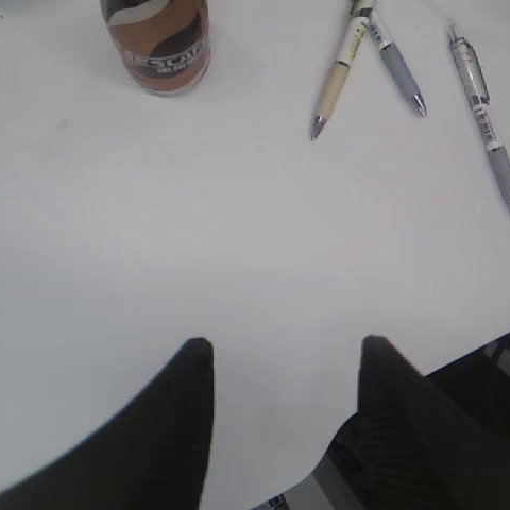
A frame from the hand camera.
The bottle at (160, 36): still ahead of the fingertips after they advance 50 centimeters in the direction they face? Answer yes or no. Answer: No.
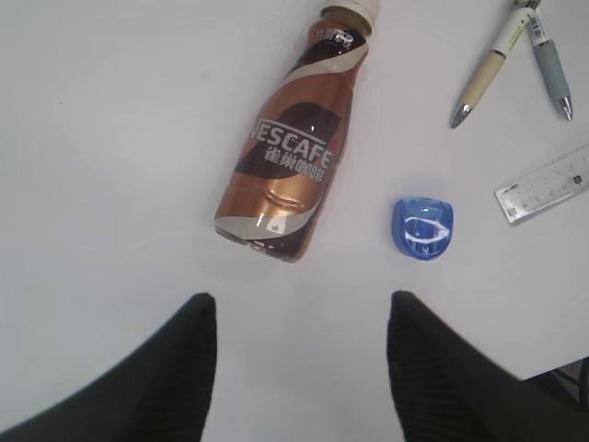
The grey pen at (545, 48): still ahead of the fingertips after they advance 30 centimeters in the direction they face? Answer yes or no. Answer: No.
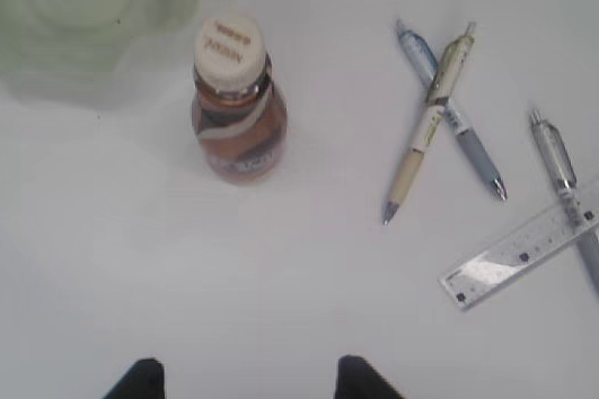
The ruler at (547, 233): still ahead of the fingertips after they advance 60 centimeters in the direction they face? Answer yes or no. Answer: No.
